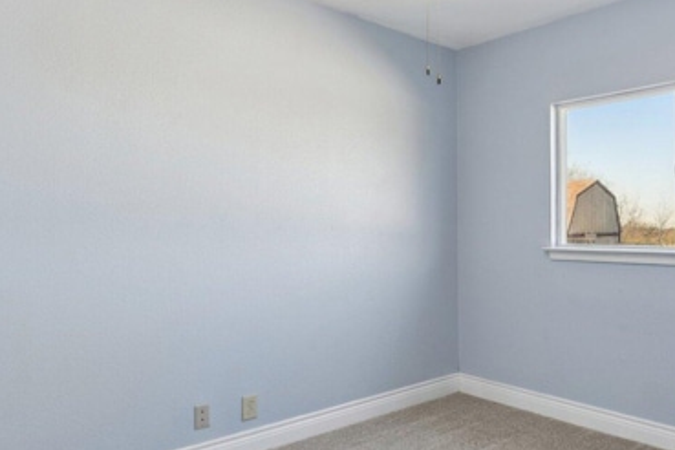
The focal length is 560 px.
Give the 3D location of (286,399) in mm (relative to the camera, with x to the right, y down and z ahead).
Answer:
(-254, 946, 3106)

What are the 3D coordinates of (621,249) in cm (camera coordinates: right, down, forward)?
(159, 14, 290)

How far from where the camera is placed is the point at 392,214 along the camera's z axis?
3562 mm

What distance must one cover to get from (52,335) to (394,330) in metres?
1.85

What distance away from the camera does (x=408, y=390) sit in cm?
358

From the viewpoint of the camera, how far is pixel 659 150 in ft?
9.24

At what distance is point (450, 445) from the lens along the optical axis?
2.91m

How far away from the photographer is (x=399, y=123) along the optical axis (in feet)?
11.8

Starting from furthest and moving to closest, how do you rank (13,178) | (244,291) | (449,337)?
1. (449,337)
2. (244,291)
3. (13,178)

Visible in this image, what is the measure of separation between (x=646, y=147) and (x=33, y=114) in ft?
9.66

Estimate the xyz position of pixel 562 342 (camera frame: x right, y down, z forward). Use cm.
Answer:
(137, 72, 320)

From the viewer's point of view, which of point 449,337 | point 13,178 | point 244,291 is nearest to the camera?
point 13,178

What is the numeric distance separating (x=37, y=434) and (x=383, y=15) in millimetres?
2699

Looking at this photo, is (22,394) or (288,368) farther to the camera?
(288,368)

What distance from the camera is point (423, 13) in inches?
129

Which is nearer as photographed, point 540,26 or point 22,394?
point 22,394

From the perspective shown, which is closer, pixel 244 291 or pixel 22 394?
pixel 22 394

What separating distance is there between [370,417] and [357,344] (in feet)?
1.50

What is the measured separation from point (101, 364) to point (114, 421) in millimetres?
260

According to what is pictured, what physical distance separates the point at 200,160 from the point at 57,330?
0.95m

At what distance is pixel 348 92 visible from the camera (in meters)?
3.37

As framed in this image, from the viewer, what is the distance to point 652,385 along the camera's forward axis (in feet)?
8.95

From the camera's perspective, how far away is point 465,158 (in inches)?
151
